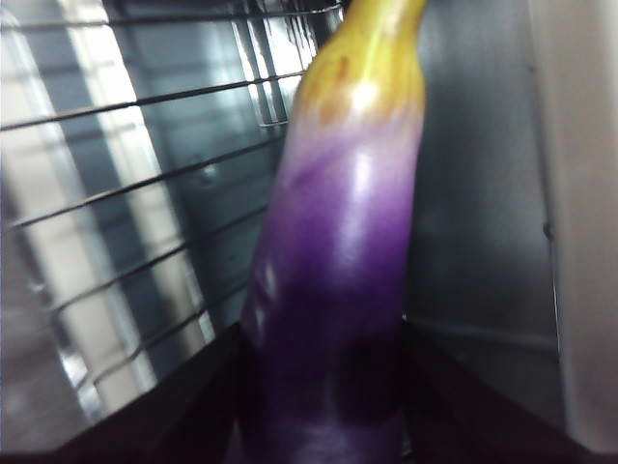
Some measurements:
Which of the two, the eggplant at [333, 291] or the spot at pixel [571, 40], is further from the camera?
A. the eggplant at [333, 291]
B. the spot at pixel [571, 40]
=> B
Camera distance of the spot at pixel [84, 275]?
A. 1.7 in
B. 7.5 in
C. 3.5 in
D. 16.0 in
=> B
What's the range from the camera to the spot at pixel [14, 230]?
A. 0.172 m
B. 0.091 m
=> A
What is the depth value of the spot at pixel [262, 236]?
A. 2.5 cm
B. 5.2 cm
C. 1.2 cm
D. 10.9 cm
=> D
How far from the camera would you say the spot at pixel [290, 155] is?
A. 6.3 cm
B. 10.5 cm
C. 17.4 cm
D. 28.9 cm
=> B
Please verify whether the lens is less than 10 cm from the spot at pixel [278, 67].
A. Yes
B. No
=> B
